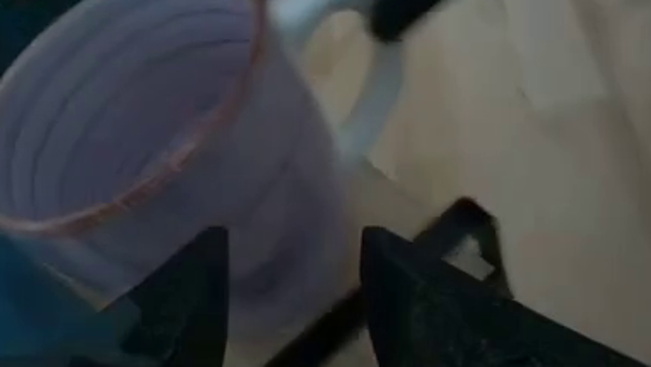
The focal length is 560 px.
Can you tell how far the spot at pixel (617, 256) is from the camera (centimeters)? ~31.2 cm
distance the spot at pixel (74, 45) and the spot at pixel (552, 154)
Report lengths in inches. ~11.5 in
